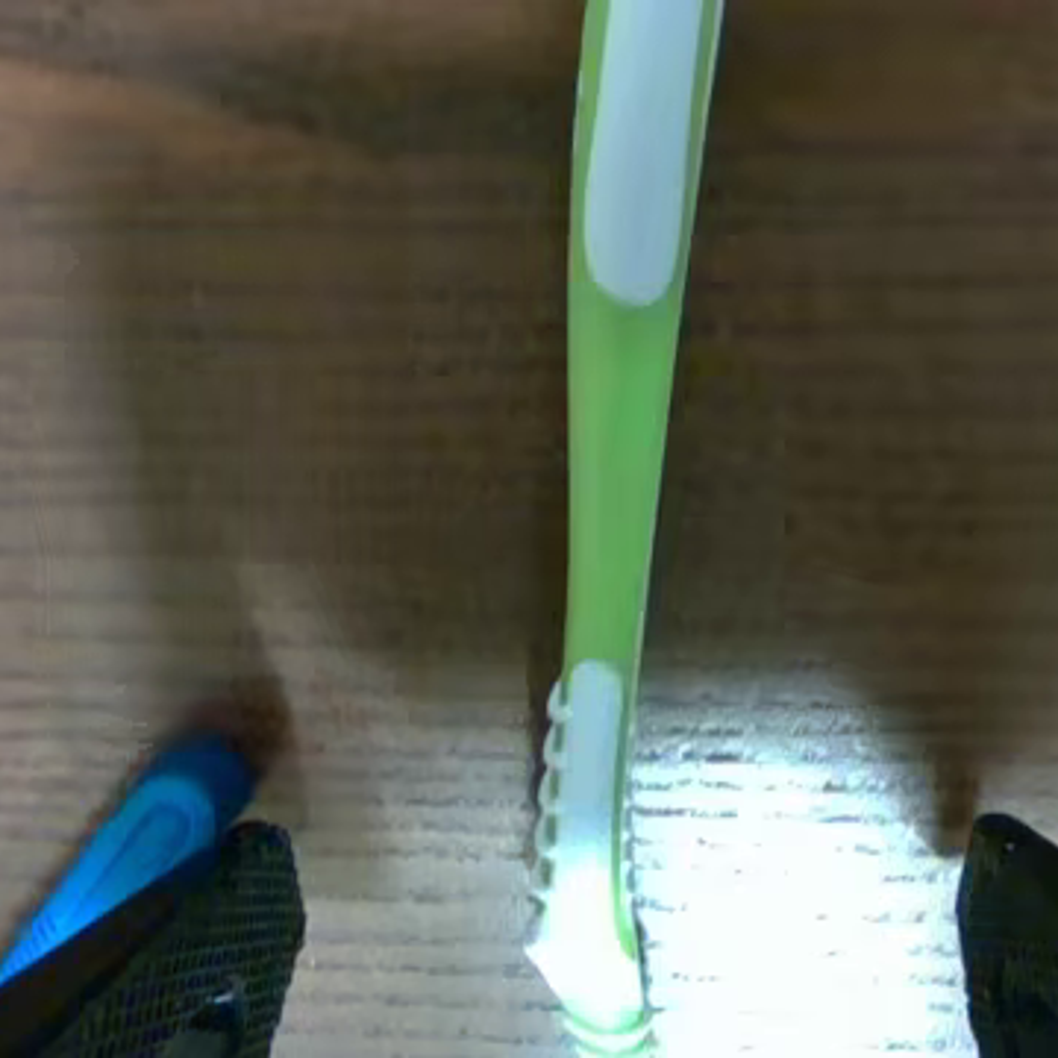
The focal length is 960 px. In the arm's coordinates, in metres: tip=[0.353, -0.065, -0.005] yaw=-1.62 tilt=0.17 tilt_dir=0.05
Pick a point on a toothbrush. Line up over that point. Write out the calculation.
Toothbrush: at (645, 63)
Going straight down, the gripper lands at: (595, 862)
Gap right in the image ≈ 0.002 m
Gap up in the image ≈ 0.073 m
Image right, in the arm's axes = (cos(yaw), sin(yaw)) = (cos(-1.62), sin(-1.62)) = (-0.049, -0.999)
Image up, in the arm's axes = (-sin(yaw), cos(yaw)) = (0.999, -0.049)
Move = gap right × image right + gap up × image up = 0.002 × (-0.049, -0.999) + 0.073 × (0.999, -0.049) = (0.073, -0.006) m
Target = tip + move = (0.353, -0.065) + (0.073, -0.006) = (0.426, -0.071) m
Length of the move = √(0.073² + (-0.006)²) = 0.073 m
Lined up before the move (within 0.02 m)? 0.073 ≥ 0.02, so no
